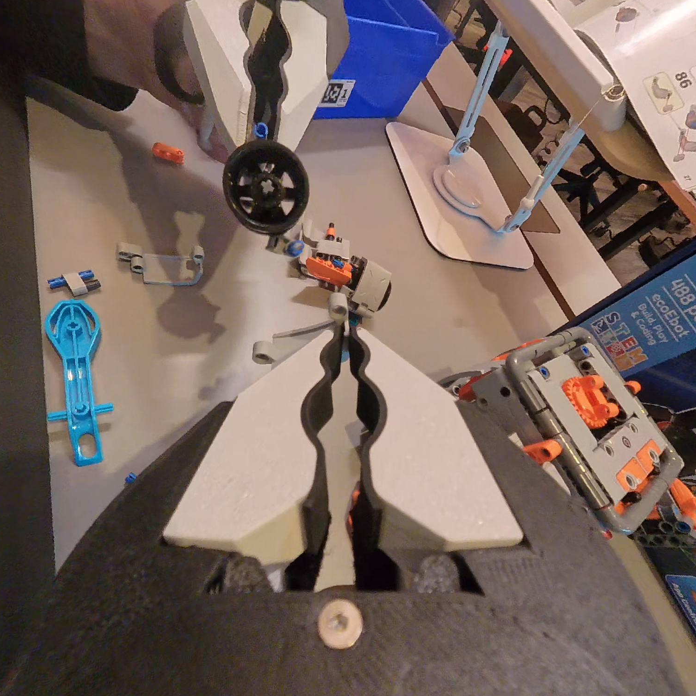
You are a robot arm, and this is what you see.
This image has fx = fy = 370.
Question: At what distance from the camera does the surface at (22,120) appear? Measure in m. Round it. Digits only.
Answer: 0.27

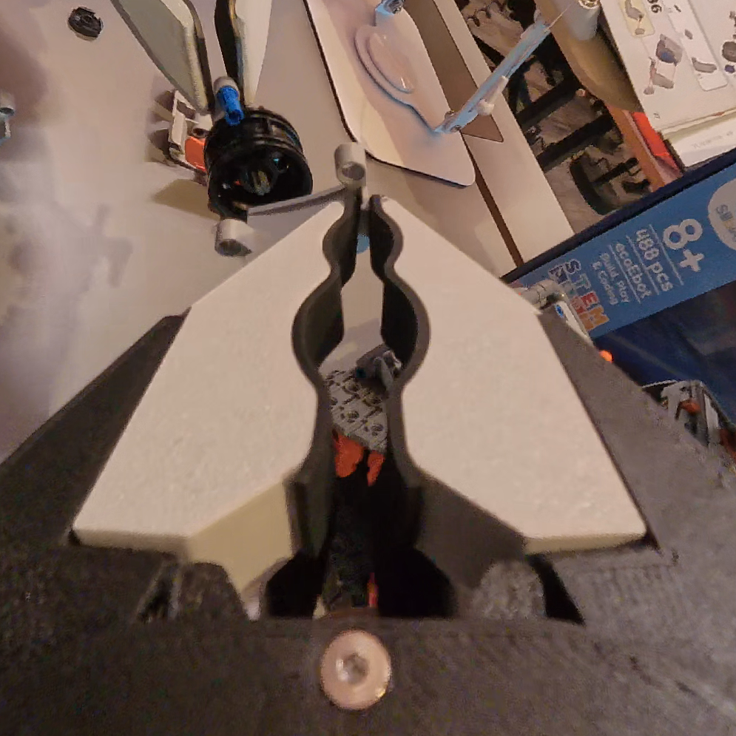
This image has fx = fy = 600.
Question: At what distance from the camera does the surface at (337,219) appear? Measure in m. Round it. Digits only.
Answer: 0.12

